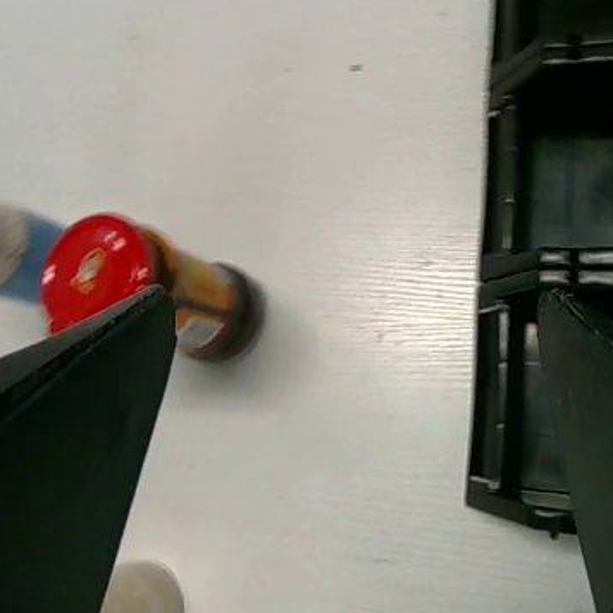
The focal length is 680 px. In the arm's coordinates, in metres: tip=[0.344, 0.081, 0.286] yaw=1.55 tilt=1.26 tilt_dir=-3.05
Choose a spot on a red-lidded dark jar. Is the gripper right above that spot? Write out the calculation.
Red-lidded dark jar: at (111, 271)
Spot straight below the gripper: (504, 402)
Gap right in the picture ~ -0.180 m
Gap up in the picture ~ 0.057 m
Picture right, in the arm's axes = (cos(yaw), sin(yaw)) = (cos(1.55), sin(1.55)) = (0.021, 1.000)
Picture up, in the arm's axes = (-sin(yaw), cos(yaw)) = (-1.000, 0.021)
Move = gap right * picture right + gap up * picture up = -0.180 * (0.021, 1.000) + 0.057 * (-1.000, 0.021) = (-0.061, -0.179) m
Goal = tip + move = (0.344, 0.081) + (-0.061, -0.179) = (0.283, -0.098) m
Length of the move = sqrt((-0.061)**2 + (-0.179)**2) = 0.189 m
Lined up (within 0.02 m)? 0.189 >= 0.02, so no
